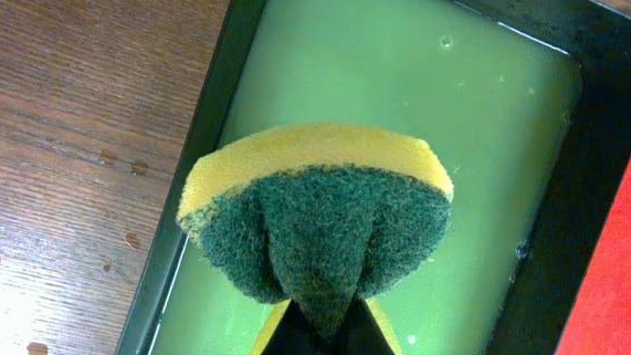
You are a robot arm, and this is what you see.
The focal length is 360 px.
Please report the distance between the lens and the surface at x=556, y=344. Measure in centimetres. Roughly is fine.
About 16 centimetres from the camera.
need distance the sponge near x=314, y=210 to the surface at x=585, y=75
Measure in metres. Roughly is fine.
I get 0.20 metres.
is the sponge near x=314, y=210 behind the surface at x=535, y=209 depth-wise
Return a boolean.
false
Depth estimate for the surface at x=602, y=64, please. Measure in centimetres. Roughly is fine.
Close to 17 centimetres.
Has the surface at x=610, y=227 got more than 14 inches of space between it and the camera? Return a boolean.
false
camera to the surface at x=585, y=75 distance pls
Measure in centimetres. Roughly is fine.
Approximately 19 centimetres.
